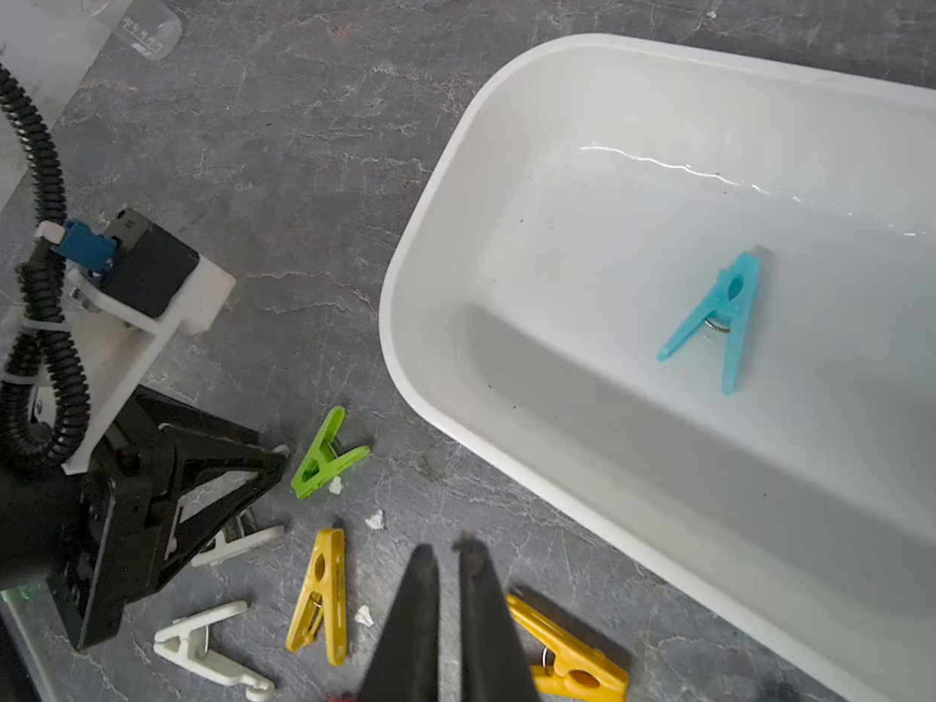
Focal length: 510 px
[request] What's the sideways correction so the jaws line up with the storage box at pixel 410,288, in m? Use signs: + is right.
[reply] -0.013
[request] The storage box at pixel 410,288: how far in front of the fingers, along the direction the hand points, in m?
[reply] 0.138
